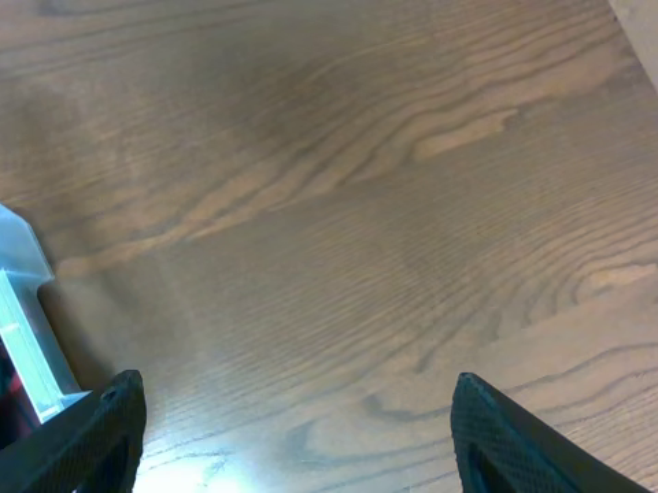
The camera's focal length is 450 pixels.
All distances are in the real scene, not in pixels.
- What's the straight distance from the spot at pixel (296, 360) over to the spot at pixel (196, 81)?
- 273 mm
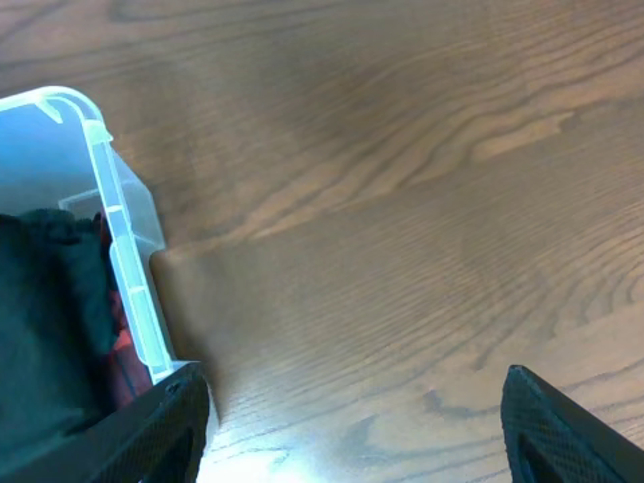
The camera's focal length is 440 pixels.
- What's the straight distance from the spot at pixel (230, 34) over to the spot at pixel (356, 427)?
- 389 mm
